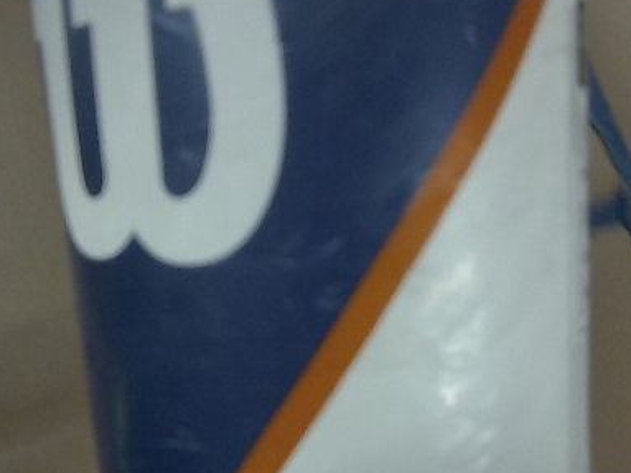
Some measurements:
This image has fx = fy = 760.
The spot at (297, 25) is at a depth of 99 millimeters.
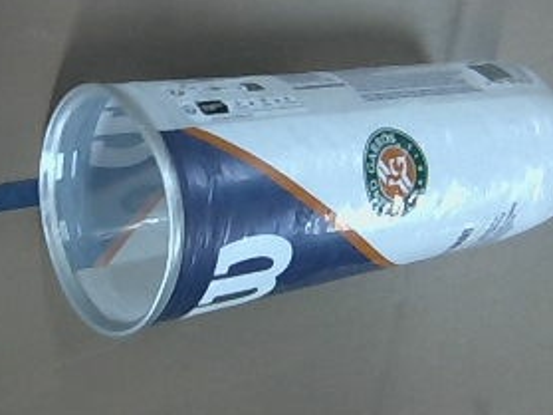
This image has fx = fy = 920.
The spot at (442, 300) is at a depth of 495 millimeters.
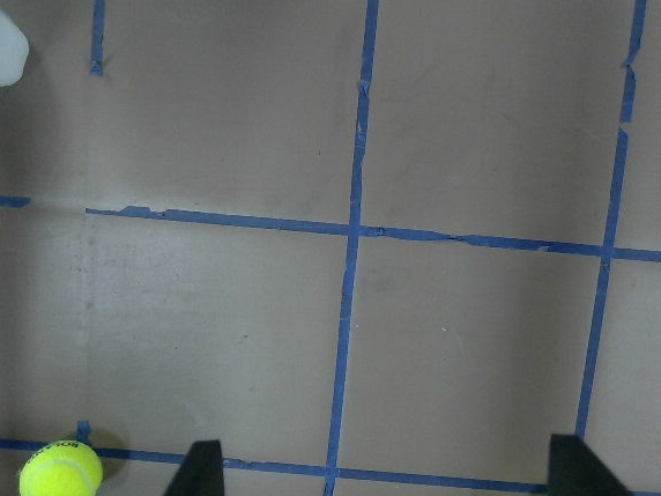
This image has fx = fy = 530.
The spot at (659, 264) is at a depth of 486 millimeters.
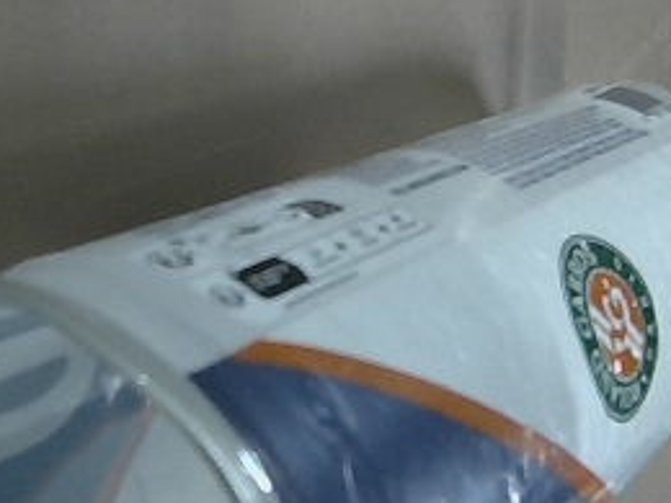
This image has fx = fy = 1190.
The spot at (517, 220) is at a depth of 183 millimeters.
